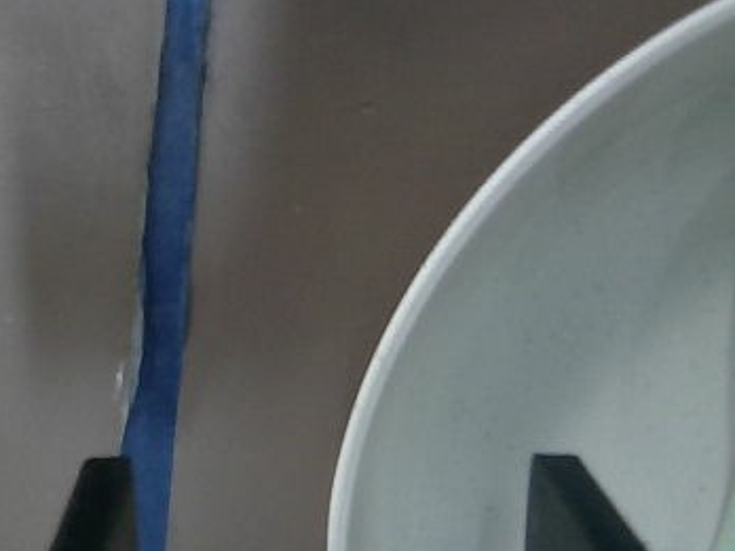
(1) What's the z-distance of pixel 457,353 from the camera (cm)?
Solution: I'd estimate 18.6 centimeters.
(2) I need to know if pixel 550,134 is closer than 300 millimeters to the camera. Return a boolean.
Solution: true
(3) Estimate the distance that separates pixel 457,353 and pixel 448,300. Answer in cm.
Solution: Looks like 1.1 centimeters.
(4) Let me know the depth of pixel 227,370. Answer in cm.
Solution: Roughly 18.0 centimeters.
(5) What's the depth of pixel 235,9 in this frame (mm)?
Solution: Around 158 millimeters.
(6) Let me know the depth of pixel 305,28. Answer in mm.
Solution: Estimated at 161 millimeters.
